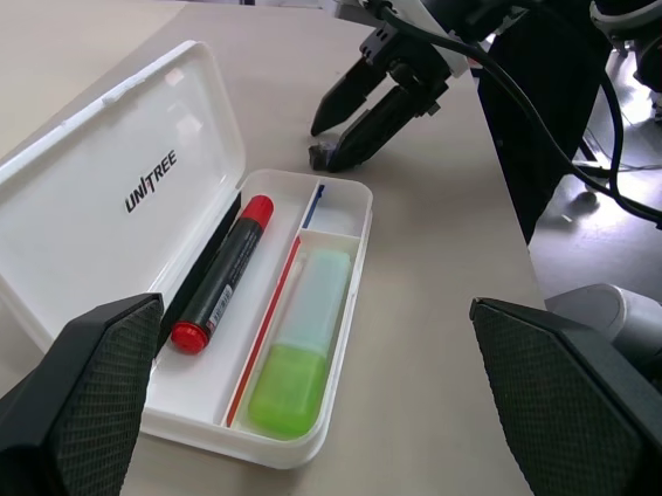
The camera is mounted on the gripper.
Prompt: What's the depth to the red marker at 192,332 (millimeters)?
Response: 213 millimeters

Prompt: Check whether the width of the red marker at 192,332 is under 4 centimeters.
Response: yes

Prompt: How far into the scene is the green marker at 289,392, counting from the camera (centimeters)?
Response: 19.7 centimeters

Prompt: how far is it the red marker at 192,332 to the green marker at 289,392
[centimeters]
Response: 5.3 centimeters

